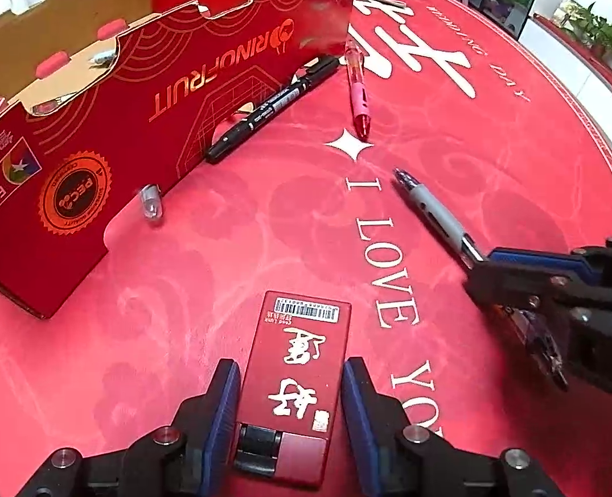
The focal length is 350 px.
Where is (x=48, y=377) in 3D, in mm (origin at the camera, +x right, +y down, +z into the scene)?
(-109, 52, 111)

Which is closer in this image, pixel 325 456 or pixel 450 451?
pixel 450 451

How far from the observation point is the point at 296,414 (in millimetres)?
106

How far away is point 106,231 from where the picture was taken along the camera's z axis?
151mm

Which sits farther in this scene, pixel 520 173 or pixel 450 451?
pixel 520 173

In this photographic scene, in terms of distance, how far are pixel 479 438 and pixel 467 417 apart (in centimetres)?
1.1

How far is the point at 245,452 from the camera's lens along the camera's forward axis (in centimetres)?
9.9

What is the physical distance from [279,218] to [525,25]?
2.187 metres

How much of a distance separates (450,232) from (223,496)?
0.148m

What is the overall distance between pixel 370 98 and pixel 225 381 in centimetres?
20.7

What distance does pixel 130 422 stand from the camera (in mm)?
108

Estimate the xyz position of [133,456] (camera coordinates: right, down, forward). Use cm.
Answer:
(-4.0, 4.7, 6.3)

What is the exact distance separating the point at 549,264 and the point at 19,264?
21.2 centimetres

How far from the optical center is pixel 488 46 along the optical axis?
348 millimetres

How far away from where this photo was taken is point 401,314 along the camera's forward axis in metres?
0.143

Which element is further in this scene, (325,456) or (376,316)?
(376,316)

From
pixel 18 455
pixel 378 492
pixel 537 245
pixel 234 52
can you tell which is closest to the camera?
pixel 378 492

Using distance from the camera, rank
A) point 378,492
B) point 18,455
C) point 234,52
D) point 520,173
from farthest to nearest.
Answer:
point 520,173, point 234,52, point 18,455, point 378,492

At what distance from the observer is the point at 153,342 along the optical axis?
0.126 metres

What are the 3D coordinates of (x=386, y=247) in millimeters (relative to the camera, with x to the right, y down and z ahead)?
(38, -1, 160)

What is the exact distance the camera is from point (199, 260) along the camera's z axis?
14.8 centimetres

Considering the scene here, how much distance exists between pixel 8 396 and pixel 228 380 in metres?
0.110

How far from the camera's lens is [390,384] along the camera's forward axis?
0.414ft
